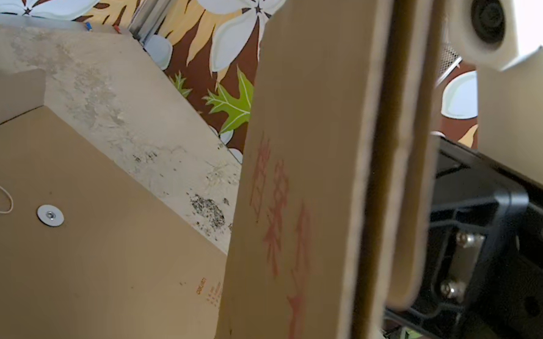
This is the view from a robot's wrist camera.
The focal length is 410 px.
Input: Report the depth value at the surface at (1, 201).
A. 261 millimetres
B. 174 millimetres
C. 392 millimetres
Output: C
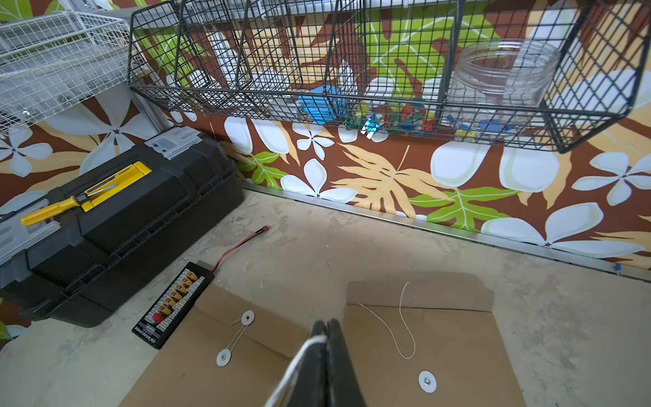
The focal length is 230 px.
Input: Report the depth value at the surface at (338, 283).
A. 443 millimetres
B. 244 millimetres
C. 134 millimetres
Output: A
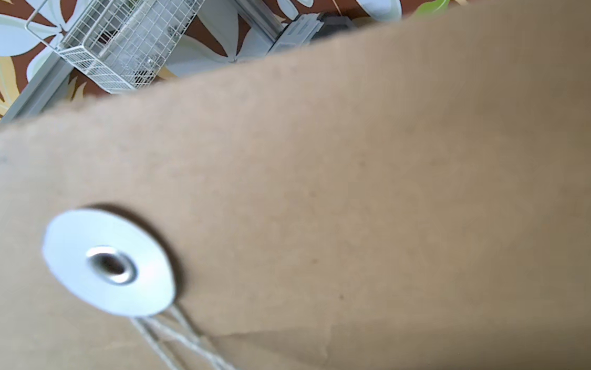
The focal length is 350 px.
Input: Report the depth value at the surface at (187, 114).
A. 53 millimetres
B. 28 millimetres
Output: A
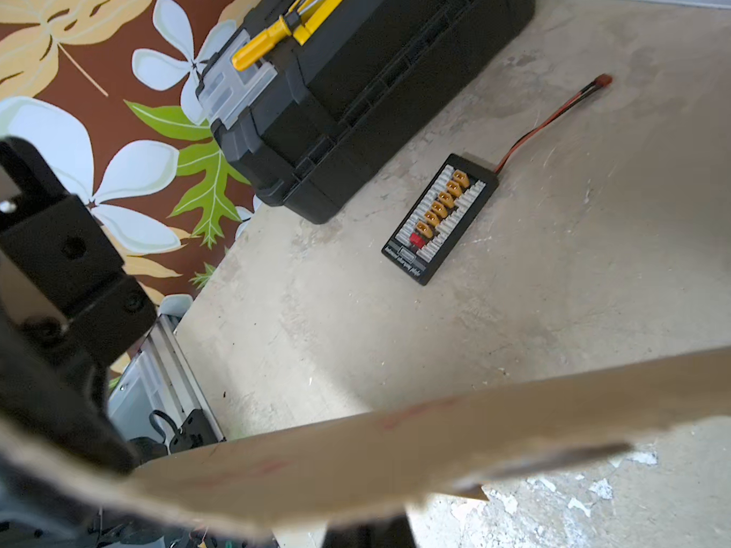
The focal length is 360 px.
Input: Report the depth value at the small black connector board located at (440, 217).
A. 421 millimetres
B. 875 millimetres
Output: A
